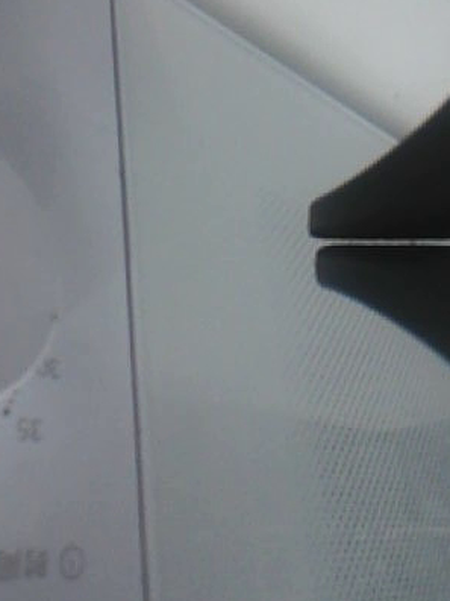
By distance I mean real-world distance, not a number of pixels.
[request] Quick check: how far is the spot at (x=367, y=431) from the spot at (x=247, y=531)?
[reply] Approximately 1.9 inches
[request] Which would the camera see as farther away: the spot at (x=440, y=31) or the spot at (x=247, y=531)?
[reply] The spot at (x=440, y=31)
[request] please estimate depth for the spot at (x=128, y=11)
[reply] Approximately 5.6 inches
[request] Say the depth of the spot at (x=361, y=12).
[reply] Approximately 8.2 inches
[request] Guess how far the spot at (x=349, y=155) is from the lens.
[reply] Approximately 7.9 inches
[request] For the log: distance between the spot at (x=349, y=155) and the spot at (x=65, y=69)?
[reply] Approximately 3.8 inches
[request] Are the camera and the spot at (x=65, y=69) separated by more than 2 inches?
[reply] Yes
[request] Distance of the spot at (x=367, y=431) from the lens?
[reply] Approximately 6.6 inches
